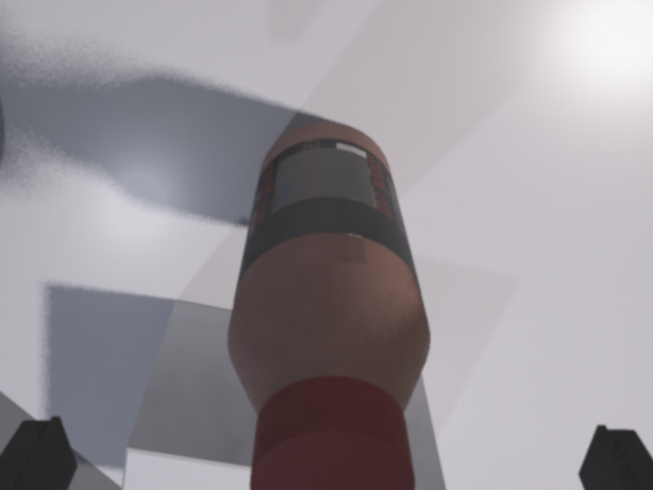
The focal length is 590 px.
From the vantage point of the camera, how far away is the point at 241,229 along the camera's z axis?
0.22m

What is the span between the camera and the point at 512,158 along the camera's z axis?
0.21m

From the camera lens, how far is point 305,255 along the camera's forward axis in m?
0.13

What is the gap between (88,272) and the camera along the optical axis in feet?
0.76

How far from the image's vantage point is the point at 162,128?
0.656 feet

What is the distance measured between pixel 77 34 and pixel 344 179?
0.10m

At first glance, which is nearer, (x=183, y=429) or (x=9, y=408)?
(x=183, y=429)

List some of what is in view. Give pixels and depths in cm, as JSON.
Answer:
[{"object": "bottle", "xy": [329, 323], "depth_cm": 11.8}]

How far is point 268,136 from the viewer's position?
20.2 centimetres

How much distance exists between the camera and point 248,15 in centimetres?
18.1

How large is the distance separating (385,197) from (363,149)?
0.089ft

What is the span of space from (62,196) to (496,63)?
15.7cm

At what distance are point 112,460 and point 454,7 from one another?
25.5 centimetres

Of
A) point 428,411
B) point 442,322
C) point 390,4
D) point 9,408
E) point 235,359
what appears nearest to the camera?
point 235,359

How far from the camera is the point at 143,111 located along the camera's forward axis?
19.7 cm

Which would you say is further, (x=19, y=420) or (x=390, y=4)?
(x=19, y=420)

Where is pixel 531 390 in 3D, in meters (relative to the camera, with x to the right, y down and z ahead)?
(0.093, 0.066, 0.267)

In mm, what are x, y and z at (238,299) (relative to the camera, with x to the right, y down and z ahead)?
(-20, 12, 134)
